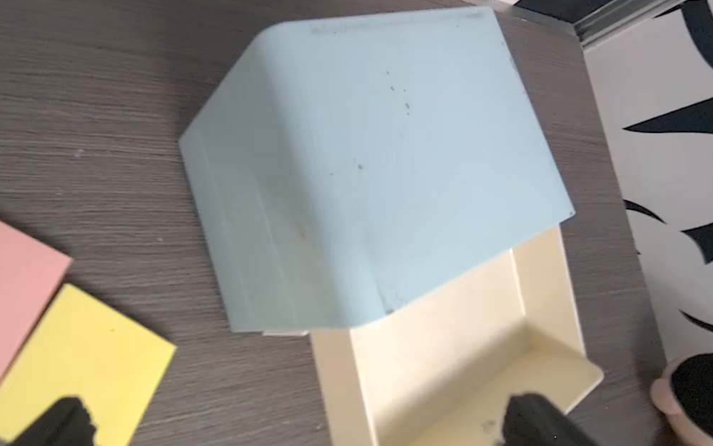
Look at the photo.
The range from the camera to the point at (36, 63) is 29 centimetres.
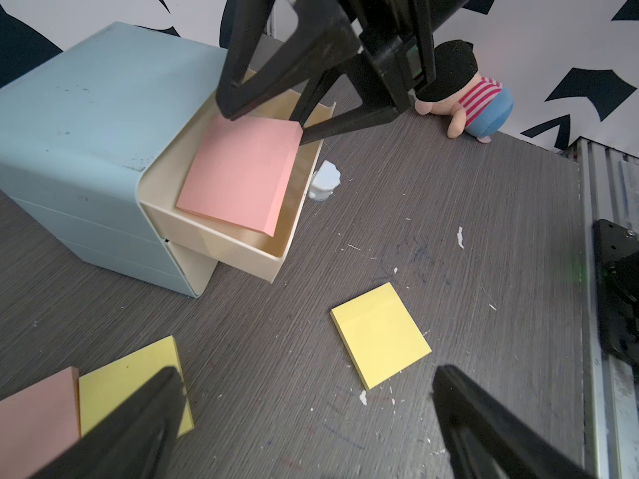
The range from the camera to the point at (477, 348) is 30 centimetres.
